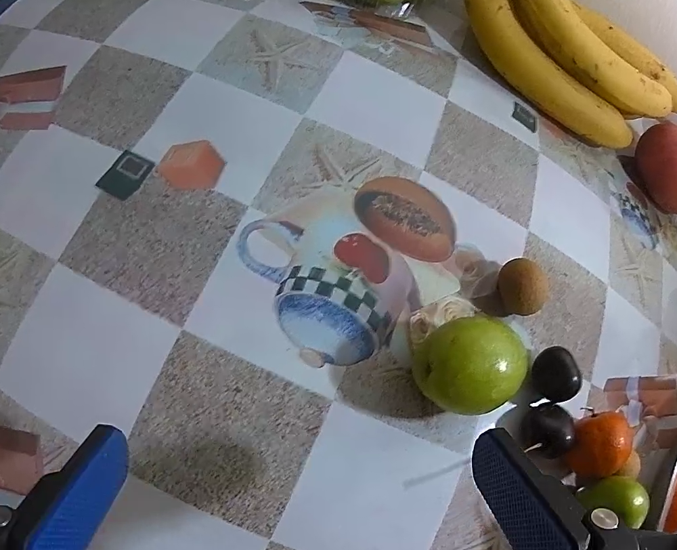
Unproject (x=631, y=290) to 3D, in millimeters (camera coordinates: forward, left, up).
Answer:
(222, -192, -6)

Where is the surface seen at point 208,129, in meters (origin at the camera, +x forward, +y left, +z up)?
(0.189, 0.062, 0.072)

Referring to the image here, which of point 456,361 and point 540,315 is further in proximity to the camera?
point 540,315

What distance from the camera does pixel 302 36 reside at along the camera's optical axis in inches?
8.82

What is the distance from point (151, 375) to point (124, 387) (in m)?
0.012

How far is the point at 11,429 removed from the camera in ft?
0.400

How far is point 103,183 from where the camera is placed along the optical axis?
0.551 feet

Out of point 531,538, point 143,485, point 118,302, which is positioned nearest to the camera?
point 531,538

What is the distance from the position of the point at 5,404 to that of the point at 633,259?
0.361 metres

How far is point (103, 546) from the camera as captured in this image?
0.382 ft

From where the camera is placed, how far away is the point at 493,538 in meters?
0.154

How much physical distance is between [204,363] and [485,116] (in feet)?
0.696

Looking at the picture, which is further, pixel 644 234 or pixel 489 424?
pixel 644 234

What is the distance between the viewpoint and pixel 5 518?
0.052m

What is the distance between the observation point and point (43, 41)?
0.607ft

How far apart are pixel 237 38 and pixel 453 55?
0.484 ft

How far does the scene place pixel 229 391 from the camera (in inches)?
5.98

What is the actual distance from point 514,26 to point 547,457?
0.263 m

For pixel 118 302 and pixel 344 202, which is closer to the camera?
pixel 118 302

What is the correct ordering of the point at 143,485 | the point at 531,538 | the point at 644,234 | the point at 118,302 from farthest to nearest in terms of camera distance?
the point at 644,234 → the point at 118,302 → the point at 143,485 → the point at 531,538

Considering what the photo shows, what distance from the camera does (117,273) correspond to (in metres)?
0.156

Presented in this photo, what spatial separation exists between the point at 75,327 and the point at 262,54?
6.88 inches

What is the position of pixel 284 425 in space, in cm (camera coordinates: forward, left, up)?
(15.2, 2.0, -5.8)
